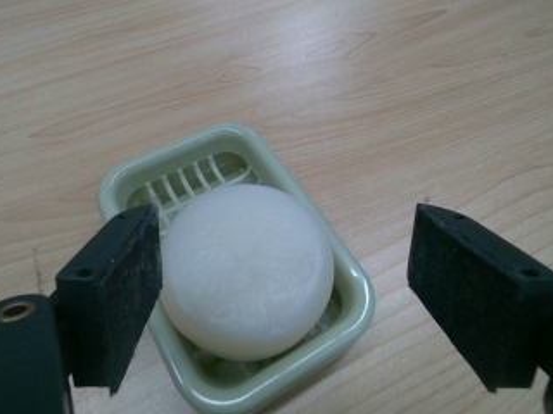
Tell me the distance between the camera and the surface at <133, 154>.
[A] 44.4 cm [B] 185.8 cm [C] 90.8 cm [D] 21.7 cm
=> D
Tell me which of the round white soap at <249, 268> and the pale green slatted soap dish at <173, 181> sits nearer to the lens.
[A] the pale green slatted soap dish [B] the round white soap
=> B
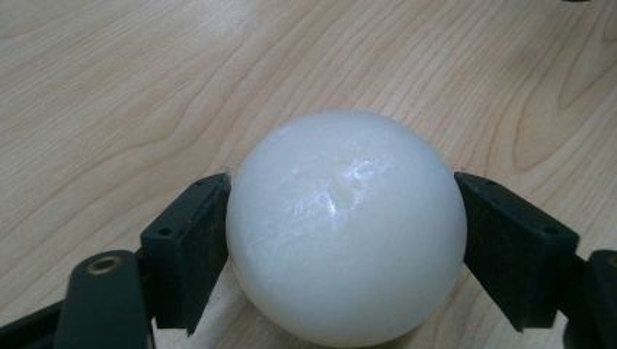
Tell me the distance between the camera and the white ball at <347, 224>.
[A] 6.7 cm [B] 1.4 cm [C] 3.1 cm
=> A
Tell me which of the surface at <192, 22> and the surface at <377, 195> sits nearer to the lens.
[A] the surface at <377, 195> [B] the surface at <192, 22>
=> A
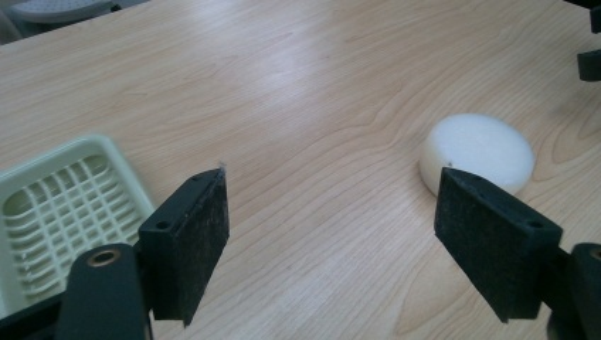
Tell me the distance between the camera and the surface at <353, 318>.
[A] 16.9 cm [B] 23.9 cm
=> A
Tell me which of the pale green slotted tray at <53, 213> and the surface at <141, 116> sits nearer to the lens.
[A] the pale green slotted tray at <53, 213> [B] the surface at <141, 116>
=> A
